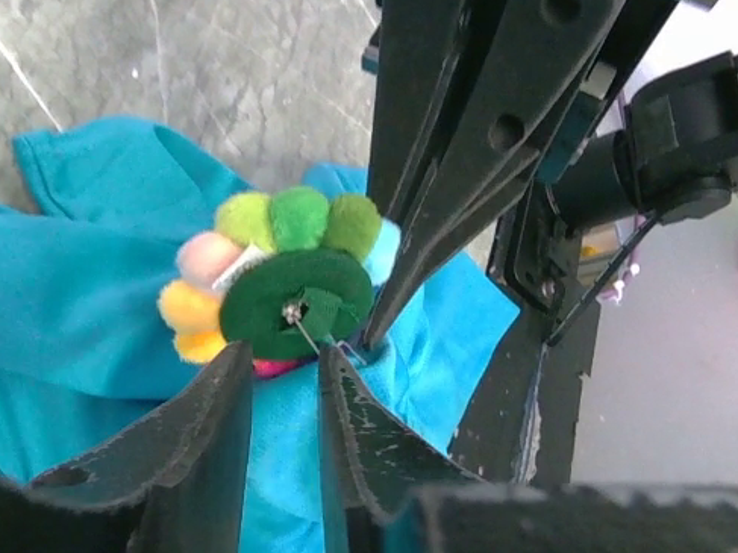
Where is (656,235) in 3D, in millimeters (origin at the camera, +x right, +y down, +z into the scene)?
(270, -39, 641)

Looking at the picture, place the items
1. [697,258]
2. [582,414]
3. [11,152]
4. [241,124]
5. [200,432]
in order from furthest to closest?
1. [697,258]
2. [582,414]
3. [241,124]
4. [11,152]
5. [200,432]

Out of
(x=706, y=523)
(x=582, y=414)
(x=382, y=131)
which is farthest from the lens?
(x=582, y=414)

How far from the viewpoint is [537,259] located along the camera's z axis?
18.72 inches

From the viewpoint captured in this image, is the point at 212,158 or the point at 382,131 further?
the point at 212,158

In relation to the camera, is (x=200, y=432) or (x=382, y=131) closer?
(x=200, y=432)

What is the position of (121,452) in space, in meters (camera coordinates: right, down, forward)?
(-0.032, 0.023, 0.082)

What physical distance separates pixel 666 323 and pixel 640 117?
0.806 feet

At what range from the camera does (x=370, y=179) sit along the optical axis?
18.1 cm

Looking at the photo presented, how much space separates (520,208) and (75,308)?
0.348m

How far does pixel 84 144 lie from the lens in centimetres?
25.9

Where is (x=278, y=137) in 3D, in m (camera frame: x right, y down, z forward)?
(-0.049, -0.074, 0.347)

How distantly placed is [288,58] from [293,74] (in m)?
0.010

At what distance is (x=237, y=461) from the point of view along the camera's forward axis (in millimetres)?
127

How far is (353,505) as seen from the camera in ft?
0.208

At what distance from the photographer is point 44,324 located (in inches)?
7.66

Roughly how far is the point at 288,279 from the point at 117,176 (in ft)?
0.446

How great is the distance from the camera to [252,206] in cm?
16.0

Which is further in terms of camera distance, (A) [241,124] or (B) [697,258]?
(B) [697,258]

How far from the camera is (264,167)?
0.336 m

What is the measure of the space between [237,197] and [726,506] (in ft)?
0.461

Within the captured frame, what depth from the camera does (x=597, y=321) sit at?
0.526 m

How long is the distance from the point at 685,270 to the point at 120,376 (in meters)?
0.603
